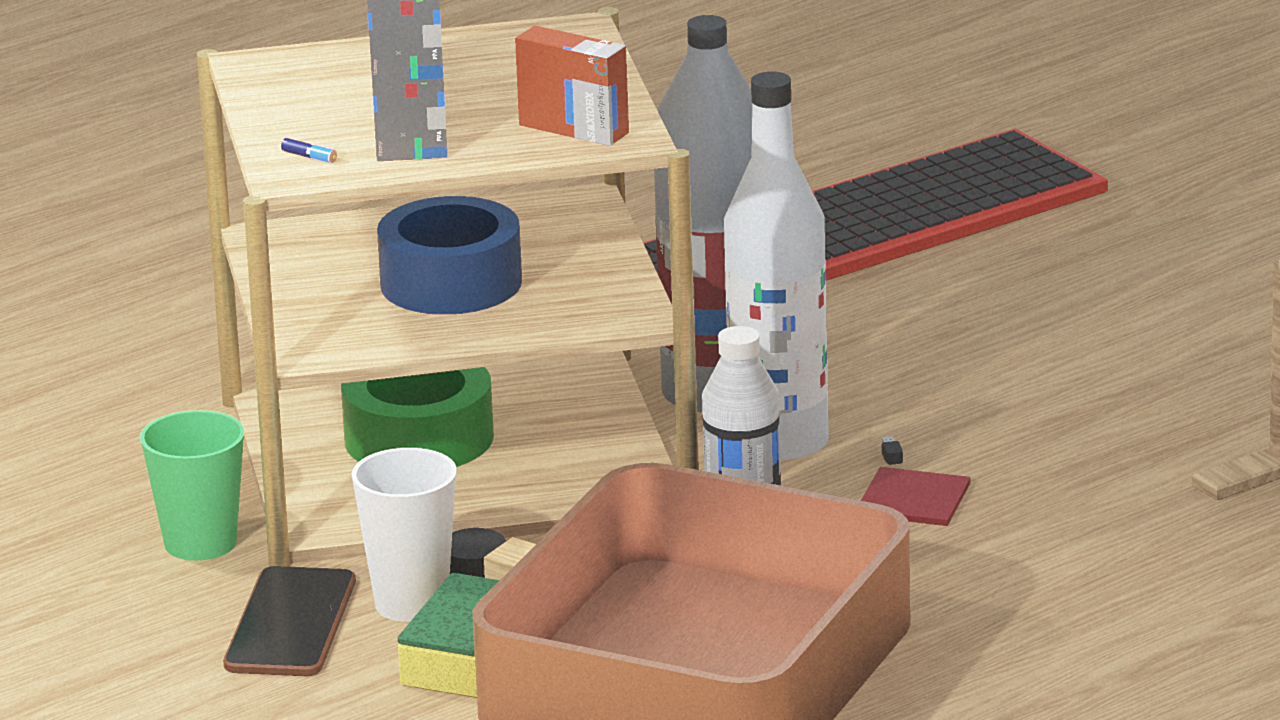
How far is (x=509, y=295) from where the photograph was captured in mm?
4162

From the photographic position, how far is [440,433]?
13.830 feet

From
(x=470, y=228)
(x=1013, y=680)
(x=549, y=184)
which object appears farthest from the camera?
(x=549, y=184)

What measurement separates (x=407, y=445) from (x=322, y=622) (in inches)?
9.16

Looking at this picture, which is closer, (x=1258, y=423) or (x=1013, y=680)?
(x=1013, y=680)

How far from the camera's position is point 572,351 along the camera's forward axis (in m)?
4.09

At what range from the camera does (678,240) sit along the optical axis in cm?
406.3

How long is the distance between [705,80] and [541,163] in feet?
0.77

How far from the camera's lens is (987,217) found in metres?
4.60

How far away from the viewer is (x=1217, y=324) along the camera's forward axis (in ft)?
14.55

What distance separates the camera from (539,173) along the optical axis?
13.207 feet

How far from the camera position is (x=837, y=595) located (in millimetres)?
4050

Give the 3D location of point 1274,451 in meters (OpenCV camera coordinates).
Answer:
(0.480, 0.069, 4.200)

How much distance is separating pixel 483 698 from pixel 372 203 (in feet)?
2.91

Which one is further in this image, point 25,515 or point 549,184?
point 549,184

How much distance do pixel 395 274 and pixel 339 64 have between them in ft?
0.58

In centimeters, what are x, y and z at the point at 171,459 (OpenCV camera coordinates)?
(-34.5, 7.3, 408.7)
